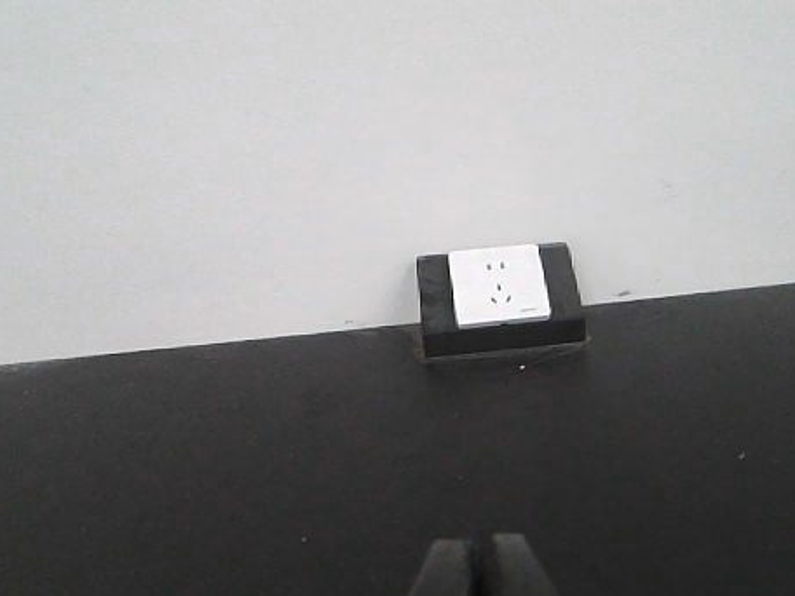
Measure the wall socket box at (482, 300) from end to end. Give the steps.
Real size ≈ 14.4 cm
Edge pixels: (420, 308), (578, 290)
Size in pixels = sqrt((578 - 420)^2 + (308 - 290)^2) = 159 px
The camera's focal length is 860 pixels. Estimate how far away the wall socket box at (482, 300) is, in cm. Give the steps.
Distance = focal length * real size / size in pixels = 860 * 14.4 / 159 = 77.9 cm
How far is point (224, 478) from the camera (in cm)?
61.1
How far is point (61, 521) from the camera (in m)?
0.579
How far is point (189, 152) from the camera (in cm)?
75.8
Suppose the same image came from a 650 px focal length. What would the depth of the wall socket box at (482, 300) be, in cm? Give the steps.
Distance = focal length * real size / size in pixels = 650 * 14.4 / 159 = 58.9 cm
